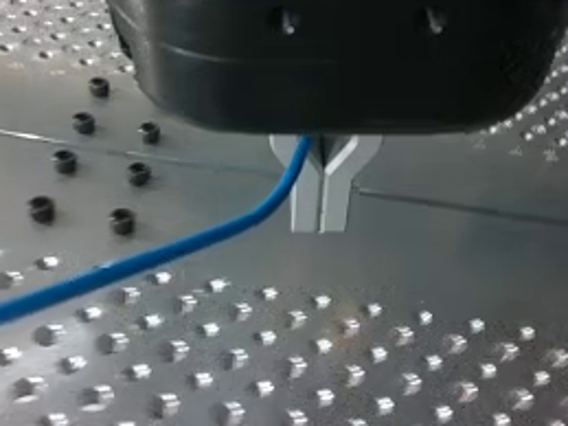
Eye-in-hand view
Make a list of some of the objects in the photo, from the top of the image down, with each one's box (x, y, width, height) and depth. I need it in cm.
- small black screw: [90, 77, 20, 22]; 32.1 cm
- small black screw: [72, 112, 24, 24]; 29.7 cm
- small black screw: [138, 121, 22, 24]; 30.0 cm
- small black screw: [53, 149, 24, 27]; 27.4 cm
- small black screw: [127, 162, 24, 25]; 27.6 cm
- small black screw: [29, 195, 26, 29]; 25.0 cm
- small black screw: [110, 209, 26, 26]; 25.3 cm

